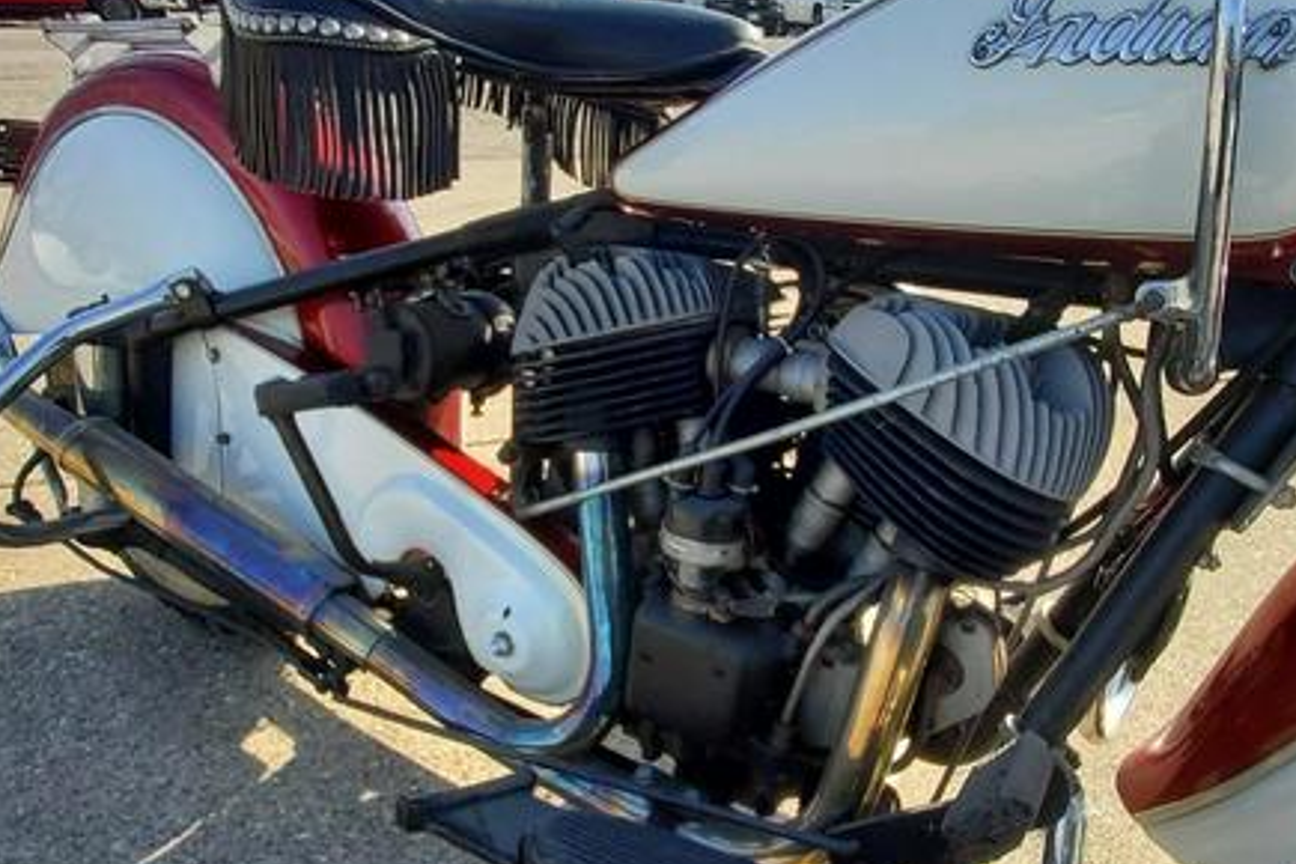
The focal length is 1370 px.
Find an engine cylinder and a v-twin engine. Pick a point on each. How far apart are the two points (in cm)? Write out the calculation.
Engine cylinder: at (966, 436), depth: about 90.5 cm
V-twin engine: at (796, 499), depth: about 105.3 cm
Gap across the image: about 11.6 cm
Depth gap = 105.3 - 90.5 = 14.8 cm
Total distance = sqrt(gap across the image^2 + depth gap^2) = sqrt(11.6^2 + 14.8^2) = 18.8 cm
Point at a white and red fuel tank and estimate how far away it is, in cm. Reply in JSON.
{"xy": [1121, 70], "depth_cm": 83.5}
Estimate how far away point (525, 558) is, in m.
1.18
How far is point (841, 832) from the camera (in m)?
1.00
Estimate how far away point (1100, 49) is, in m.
0.84
